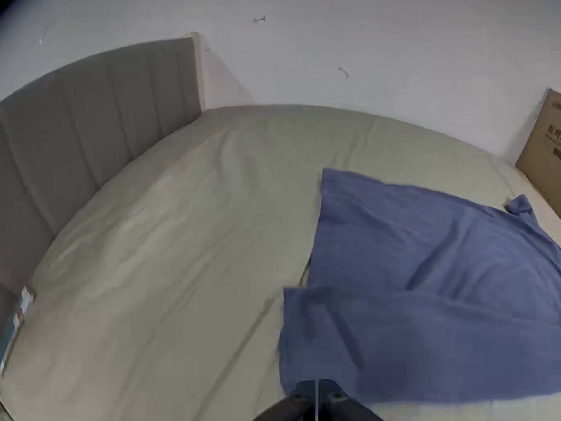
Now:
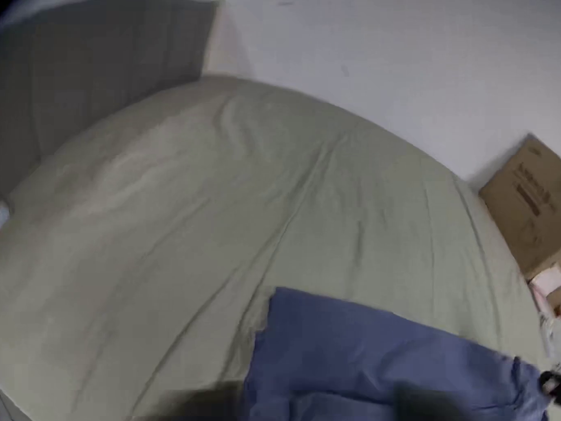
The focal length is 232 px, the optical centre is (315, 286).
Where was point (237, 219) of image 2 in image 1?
[245, 271]
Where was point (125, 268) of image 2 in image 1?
[136, 349]
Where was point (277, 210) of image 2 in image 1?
[290, 249]
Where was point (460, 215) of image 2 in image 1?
[504, 198]
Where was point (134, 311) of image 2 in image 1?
[149, 395]
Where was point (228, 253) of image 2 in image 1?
[238, 316]
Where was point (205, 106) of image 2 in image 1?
[206, 145]
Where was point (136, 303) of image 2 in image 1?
[150, 386]
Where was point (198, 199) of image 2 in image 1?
[202, 256]
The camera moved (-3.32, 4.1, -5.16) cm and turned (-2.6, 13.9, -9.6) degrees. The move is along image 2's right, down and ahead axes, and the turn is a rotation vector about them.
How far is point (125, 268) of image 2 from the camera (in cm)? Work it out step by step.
In image 1: (136, 349)
Lens distortion: too large to triangulate
Depth by eye ~ 19.2 cm
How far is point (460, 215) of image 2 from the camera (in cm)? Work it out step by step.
In image 1: (504, 198)
Lens distortion: too large to triangulate
Depth by eye ~ 63.5 cm
